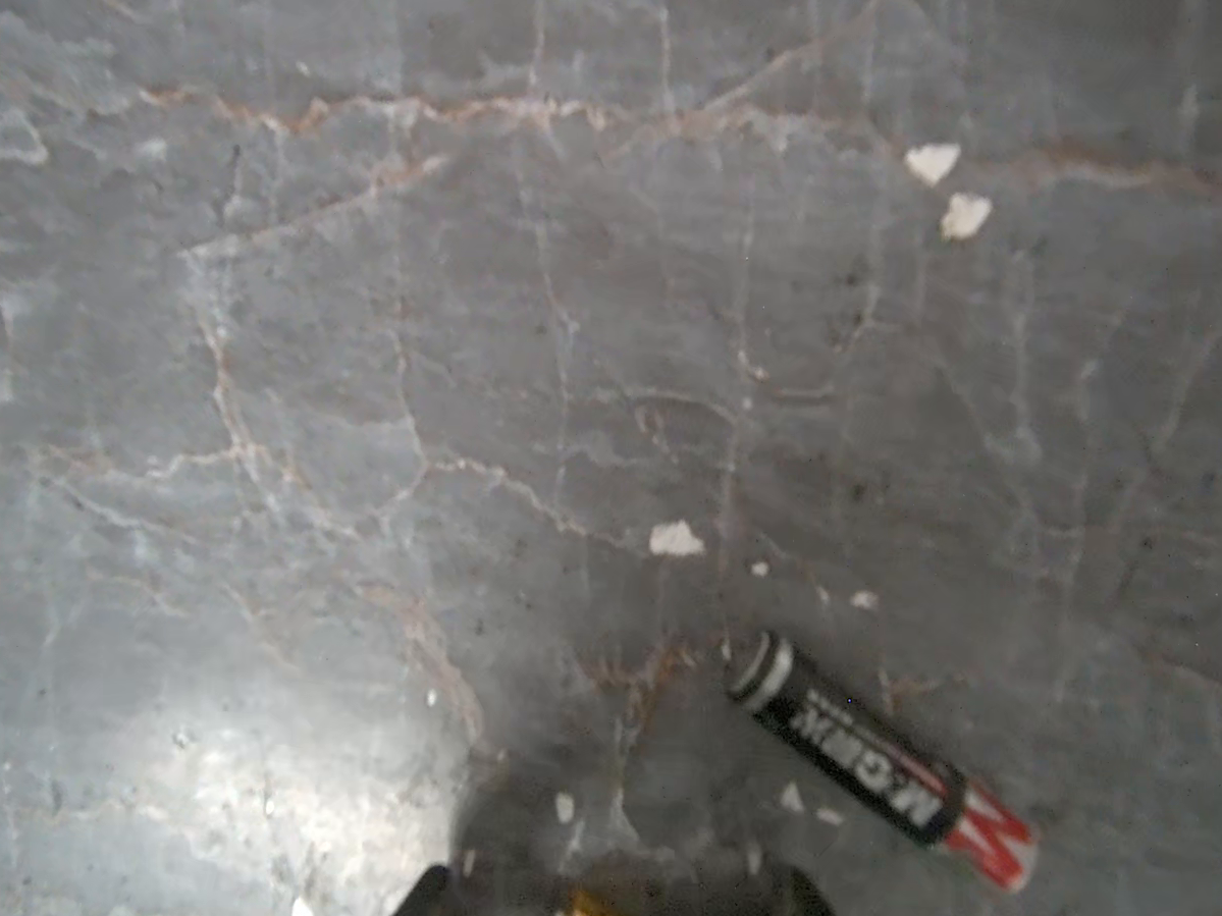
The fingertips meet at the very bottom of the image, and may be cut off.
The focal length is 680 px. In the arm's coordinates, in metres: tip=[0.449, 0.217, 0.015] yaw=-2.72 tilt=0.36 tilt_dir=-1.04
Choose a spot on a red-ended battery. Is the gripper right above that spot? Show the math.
Red-ended battery: pixel (925, 798)
Going straight down, the gripper lands at: (608, 900)
Error right in the picture ≈ 0.039 m
Error up in the picture ≈ 0.019 m
Picture right, in the arm's axes = (cos(yaw), sin(yaw)) = (cos(-2.72), sin(-2.72)) = (-0.912, -0.409)
Picture up, in the arm's axes = (-sin(yaw), cos(yaw)) = (0.409, -0.912)
Move = error right × picture right + error up × picture up = 0.039 × (-0.912, -0.409) + 0.019 × (0.409, -0.912) = (-0.028, -0.033) m
Target = tip + move = (0.449, 0.217) + (-0.028, -0.033) = (0.421, 0.184) m
Distance to move = √((-0.028)² + (-0.033)²) = 0.043 m
Lined up (within 0.02 m)? 0.043 ≥ 0.02, so no
